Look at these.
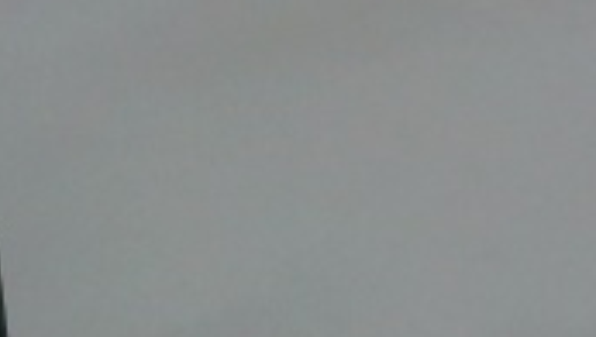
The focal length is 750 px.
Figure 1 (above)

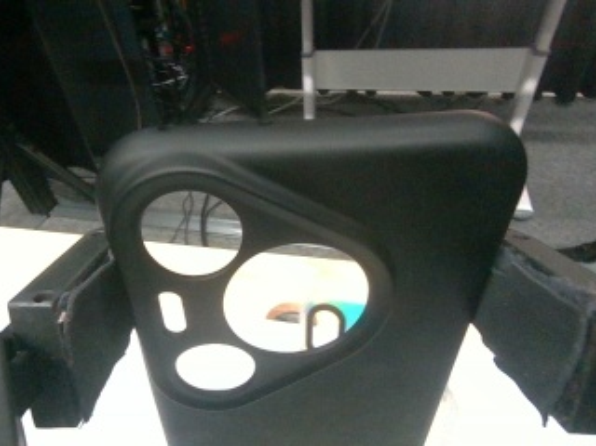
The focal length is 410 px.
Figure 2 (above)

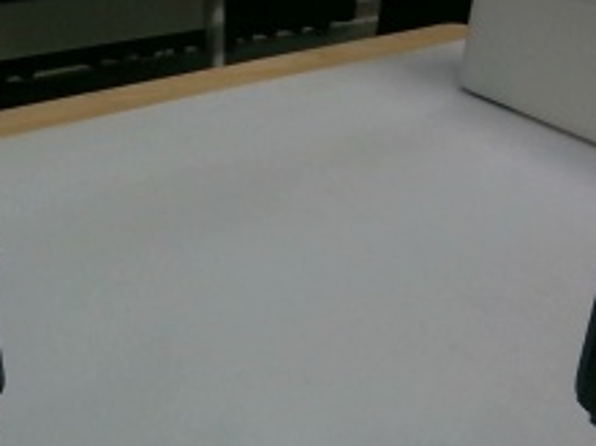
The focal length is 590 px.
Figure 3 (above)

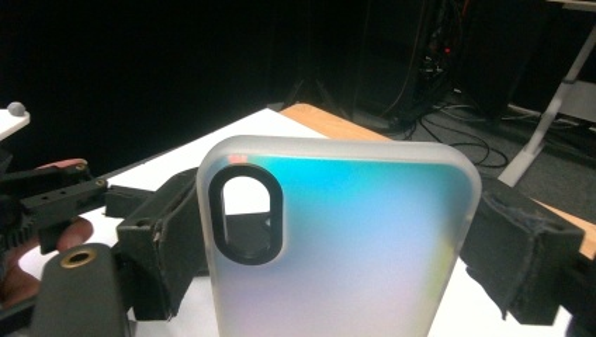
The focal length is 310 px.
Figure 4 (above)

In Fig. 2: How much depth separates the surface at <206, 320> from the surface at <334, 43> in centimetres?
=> 161 cm.
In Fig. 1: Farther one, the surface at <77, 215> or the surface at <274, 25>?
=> The surface at <274, 25>.
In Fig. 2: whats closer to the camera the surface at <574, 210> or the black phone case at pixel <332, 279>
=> The black phone case at pixel <332, 279>.
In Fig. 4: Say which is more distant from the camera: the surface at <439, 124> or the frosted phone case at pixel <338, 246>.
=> The surface at <439, 124>.
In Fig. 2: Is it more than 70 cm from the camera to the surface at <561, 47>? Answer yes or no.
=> Yes.
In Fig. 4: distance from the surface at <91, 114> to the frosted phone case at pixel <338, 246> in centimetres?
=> 103 cm.
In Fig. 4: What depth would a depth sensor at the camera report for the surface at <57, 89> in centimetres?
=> 80 cm.
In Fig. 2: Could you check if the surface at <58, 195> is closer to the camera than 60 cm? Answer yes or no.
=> No.
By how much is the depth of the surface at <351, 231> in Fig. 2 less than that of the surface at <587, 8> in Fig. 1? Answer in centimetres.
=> 24 cm.
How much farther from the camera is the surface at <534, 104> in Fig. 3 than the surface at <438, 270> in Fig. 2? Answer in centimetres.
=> 38 cm.
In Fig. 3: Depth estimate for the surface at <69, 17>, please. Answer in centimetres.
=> 164 cm.
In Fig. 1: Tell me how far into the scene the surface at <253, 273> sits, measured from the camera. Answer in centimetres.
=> 21 cm.
